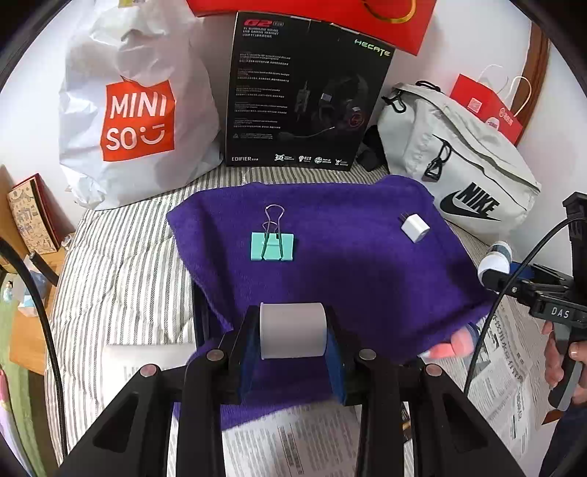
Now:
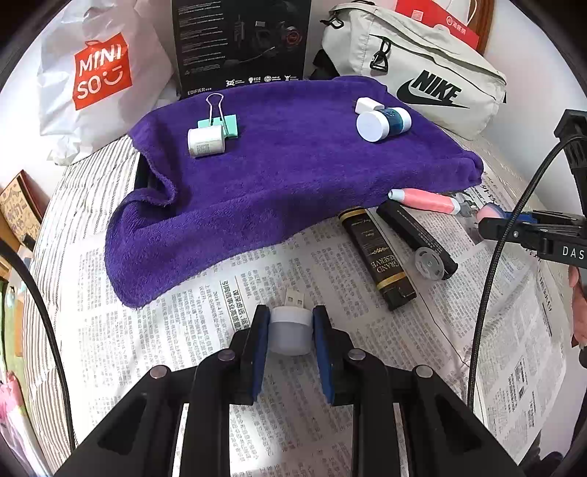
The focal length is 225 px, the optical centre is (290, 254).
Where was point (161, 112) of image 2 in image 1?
[208, 200]
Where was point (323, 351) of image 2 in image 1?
on the gripper
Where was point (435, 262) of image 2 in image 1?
hidden
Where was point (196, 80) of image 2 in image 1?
[244, 146]
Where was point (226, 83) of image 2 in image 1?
[275, 157]
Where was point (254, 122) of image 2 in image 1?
[307, 235]
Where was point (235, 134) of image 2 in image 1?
[290, 258]
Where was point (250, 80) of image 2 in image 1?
[300, 158]
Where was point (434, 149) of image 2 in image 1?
[463, 281]
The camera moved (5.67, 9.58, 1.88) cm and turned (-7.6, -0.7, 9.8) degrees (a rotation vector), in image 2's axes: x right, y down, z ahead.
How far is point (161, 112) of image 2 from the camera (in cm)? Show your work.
Match in image 1: (208, 200)
Lens distortion: too large to triangulate
Depth ≈ 19.5 cm
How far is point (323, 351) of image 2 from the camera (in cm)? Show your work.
Match in image 1: it moves with the camera, so can't triangulate
Depth ≈ 8.3 cm
